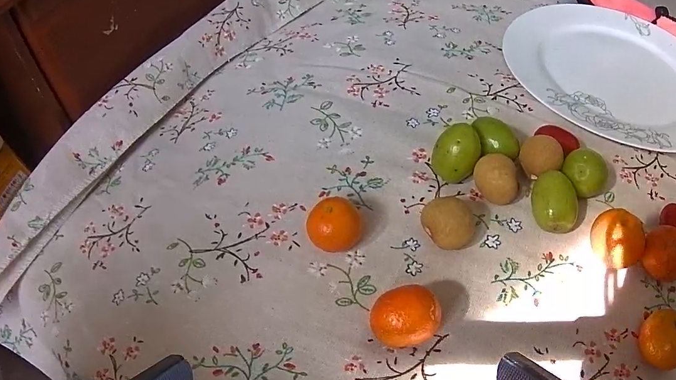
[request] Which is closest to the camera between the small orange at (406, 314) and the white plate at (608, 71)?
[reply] The small orange.
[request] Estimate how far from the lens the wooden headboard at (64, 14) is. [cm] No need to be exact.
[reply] 26 cm.
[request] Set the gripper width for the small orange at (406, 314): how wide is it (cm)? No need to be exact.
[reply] 3 cm.
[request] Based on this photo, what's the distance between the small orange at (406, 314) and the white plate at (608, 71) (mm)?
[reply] 289 mm.
